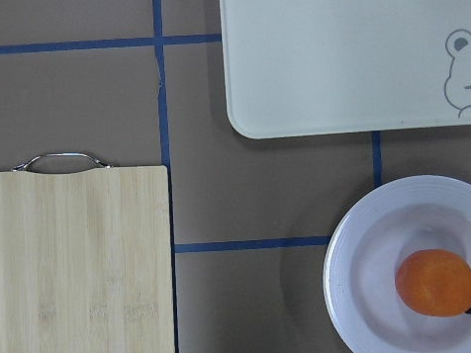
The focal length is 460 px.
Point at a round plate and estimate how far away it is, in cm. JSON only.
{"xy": [427, 212], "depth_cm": 50.3}
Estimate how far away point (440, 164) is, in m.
0.523
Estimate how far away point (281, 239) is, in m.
0.525
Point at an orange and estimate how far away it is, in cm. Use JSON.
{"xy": [436, 286], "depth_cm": 45.8}
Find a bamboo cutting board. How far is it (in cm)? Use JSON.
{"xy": [65, 268], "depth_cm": 52.1}
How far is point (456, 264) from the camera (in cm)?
45.7
